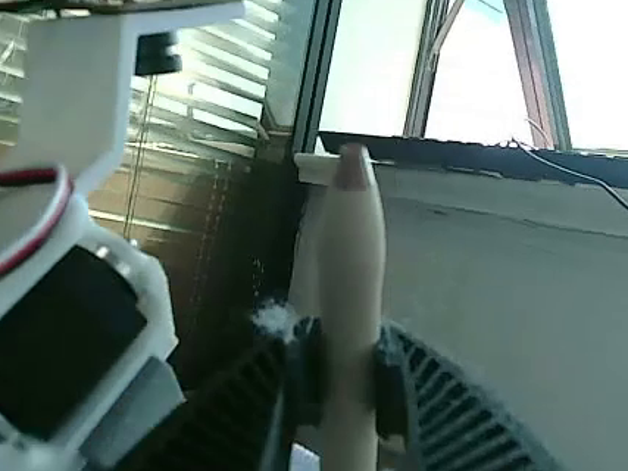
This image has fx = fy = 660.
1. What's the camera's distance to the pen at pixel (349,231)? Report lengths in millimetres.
114 millimetres
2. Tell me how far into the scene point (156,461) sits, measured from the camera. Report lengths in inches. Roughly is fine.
4 inches
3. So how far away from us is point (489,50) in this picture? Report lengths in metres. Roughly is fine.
0.94 metres
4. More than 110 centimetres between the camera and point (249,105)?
No
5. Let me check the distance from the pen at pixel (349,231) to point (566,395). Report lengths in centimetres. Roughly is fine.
43 centimetres
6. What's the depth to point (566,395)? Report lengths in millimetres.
488 millimetres
